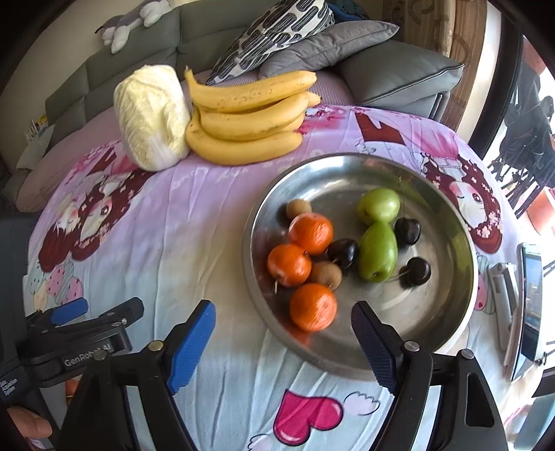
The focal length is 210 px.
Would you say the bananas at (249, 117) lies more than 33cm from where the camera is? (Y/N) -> N
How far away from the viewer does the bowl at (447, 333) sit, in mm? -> 129mm
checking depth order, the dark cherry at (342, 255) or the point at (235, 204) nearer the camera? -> The dark cherry at (342, 255)
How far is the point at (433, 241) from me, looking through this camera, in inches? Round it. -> 8in
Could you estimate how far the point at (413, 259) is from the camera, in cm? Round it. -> 18cm
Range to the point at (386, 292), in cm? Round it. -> 18cm
